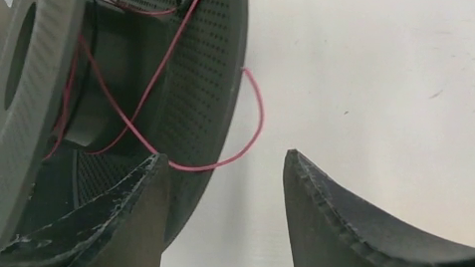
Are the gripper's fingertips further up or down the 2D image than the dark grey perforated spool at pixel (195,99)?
down
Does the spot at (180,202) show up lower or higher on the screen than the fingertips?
lower
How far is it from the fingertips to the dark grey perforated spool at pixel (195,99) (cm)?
4.3 cm
